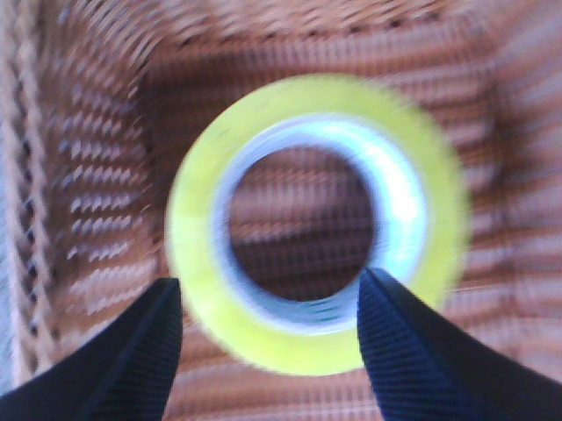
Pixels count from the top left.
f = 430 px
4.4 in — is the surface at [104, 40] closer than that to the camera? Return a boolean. False
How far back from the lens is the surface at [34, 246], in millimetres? 169 mm, roughly.
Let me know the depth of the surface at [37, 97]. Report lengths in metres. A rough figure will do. Maybe 0.17 m.
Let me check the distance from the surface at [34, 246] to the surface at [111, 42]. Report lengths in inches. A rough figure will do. Around 4 in.
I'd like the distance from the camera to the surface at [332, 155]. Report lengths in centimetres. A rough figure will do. The surface at [332, 155] sits about 22 cm away.
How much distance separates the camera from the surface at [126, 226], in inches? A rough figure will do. 8 in.
